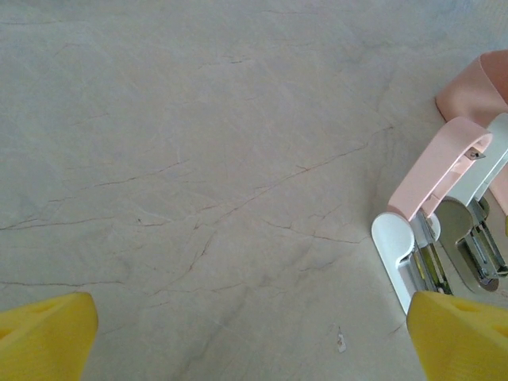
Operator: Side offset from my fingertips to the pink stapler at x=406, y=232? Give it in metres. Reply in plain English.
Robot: That's 0.082 m to the right.
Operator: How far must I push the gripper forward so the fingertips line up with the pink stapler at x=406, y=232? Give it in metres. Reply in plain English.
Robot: Estimated 0.069 m.
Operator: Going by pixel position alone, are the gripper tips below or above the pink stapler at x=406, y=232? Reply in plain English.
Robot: The gripper tips appear below the pink stapler at x=406, y=232 in the photo.
